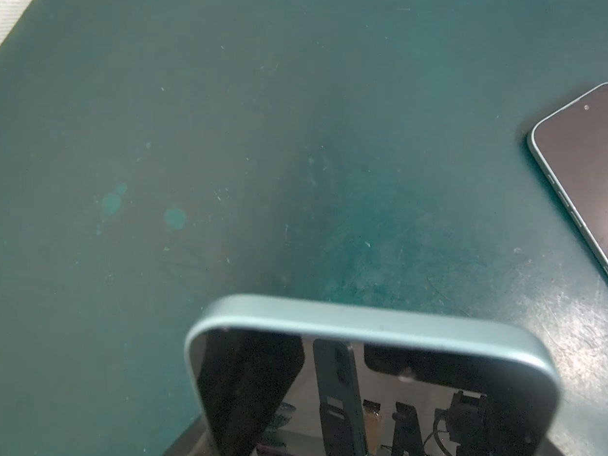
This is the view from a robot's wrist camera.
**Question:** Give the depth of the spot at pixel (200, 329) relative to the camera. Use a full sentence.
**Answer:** From where the picture was taken, the spot at pixel (200, 329) is about 6.0 cm away.

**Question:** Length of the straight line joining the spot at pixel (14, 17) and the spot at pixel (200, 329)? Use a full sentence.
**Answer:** The segment joining the spot at pixel (14, 17) and the spot at pixel (200, 329) has a length of 33.9 cm.

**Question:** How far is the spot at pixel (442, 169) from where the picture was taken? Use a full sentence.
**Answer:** Seen from the camera, the spot at pixel (442, 169) lies at a depth of 20.9 cm.

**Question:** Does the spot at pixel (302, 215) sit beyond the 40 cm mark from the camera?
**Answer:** No.

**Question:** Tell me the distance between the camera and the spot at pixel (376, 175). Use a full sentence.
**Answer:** The camera sees the spot at pixel (376, 175) at a depth of 21.6 cm.

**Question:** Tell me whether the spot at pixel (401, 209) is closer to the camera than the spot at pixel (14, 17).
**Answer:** Yes.

